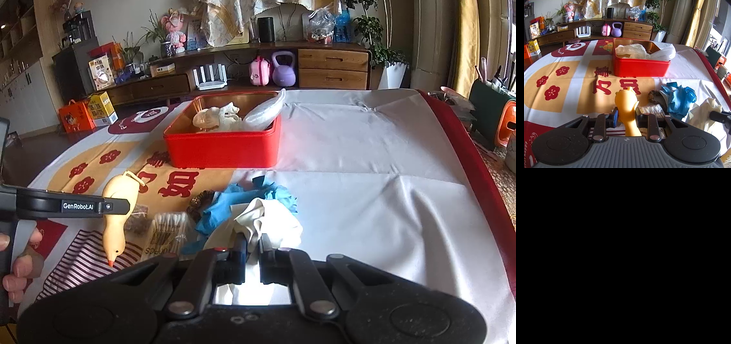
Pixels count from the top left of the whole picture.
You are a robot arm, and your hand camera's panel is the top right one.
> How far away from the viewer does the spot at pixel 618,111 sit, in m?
about 0.138m
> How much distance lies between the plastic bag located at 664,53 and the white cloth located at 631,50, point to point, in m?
about 0.115m
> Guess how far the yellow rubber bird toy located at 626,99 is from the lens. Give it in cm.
about 13.9cm
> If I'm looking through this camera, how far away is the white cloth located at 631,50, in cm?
about 31.9cm
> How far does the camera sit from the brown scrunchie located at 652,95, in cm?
about 23.4cm
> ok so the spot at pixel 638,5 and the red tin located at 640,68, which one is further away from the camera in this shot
the spot at pixel 638,5
